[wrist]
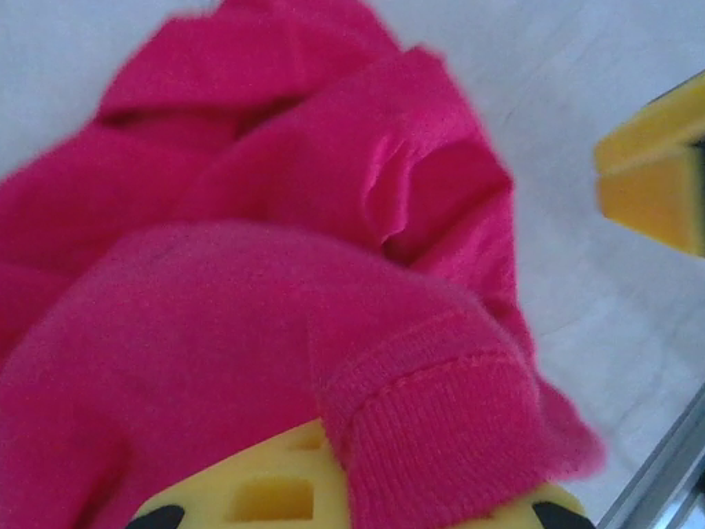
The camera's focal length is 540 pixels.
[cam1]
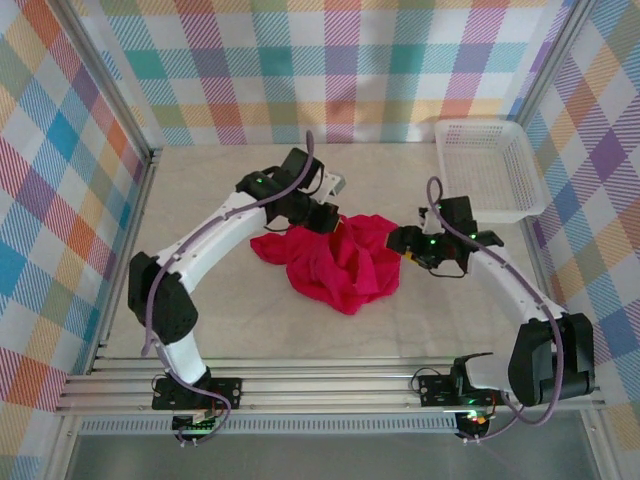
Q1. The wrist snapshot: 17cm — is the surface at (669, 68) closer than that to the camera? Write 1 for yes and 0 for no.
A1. 0

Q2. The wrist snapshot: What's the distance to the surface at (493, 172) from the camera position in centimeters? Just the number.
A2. 28.2

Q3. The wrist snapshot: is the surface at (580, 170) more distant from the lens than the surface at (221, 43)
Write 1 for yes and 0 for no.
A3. 1

